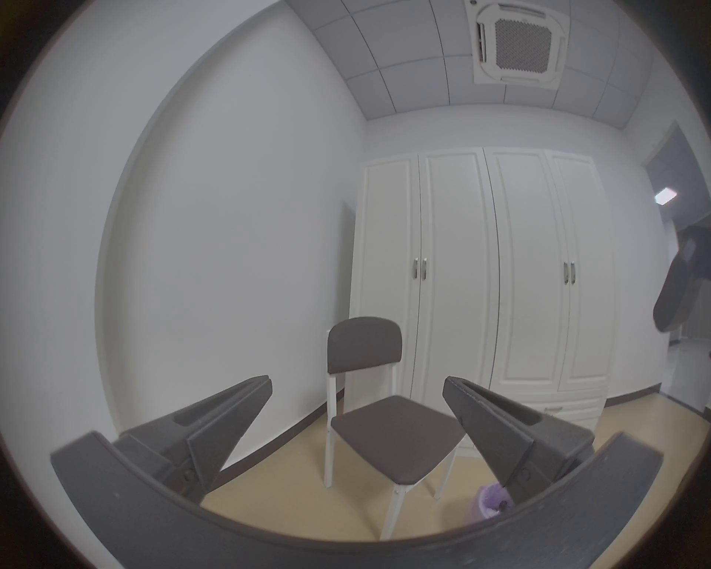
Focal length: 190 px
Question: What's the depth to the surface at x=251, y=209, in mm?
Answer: The depth is 732 mm.

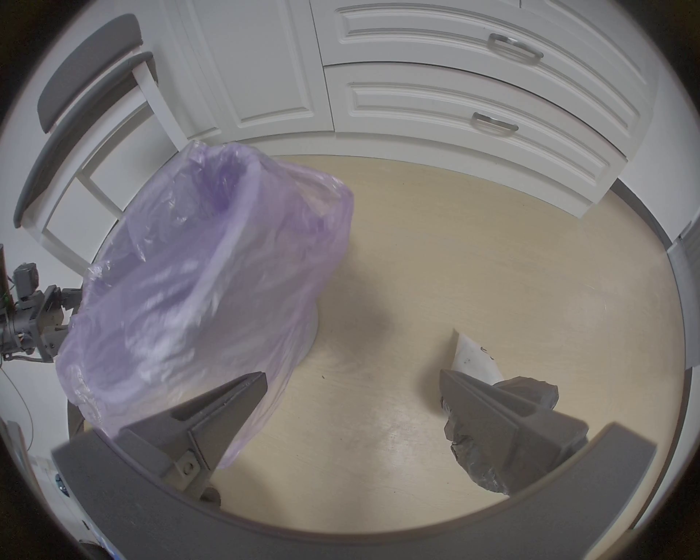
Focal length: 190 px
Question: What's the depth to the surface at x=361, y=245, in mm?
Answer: The depth is 363 mm.

